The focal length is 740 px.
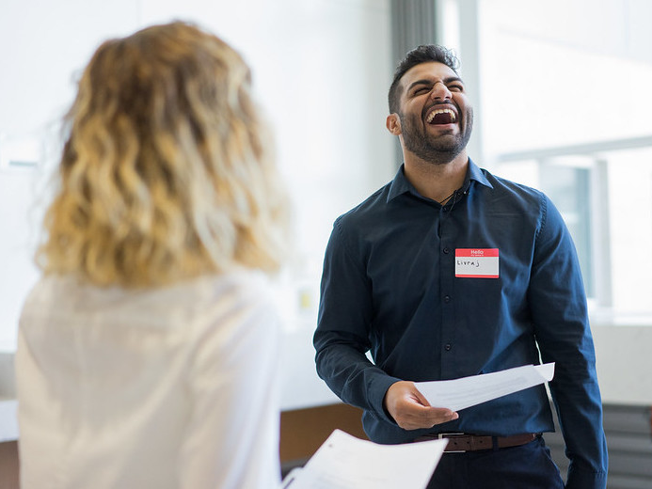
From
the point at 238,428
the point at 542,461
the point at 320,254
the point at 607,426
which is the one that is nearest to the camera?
the point at 238,428

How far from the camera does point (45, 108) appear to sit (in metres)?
3.41

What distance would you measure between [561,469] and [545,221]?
2.21 m

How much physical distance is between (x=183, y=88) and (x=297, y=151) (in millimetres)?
3575

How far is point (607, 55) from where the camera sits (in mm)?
4141

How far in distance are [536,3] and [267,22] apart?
1.60 meters

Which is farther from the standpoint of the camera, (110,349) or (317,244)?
(317,244)

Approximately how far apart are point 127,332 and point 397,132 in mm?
1294

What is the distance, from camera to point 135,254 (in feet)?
2.94

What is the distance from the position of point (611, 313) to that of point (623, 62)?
4.52 feet

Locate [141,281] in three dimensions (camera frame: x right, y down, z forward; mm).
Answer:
(-221, 44, 891)

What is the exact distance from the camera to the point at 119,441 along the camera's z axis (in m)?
0.90

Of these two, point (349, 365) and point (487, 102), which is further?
point (487, 102)

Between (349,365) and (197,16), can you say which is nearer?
(349,365)

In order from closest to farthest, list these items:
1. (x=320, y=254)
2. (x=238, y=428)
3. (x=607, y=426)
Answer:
(x=238, y=428) → (x=607, y=426) → (x=320, y=254)

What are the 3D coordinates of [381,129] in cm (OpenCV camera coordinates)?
(37, -76, 492)

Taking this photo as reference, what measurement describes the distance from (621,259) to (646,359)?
2.67 ft

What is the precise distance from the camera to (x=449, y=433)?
1697mm

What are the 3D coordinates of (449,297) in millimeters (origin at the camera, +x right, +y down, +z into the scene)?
(295, 127, 1781)

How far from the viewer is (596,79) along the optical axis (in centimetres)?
422

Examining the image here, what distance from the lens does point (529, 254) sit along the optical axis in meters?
1.79

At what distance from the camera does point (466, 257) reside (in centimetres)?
179

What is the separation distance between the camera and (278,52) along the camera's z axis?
14.6ft
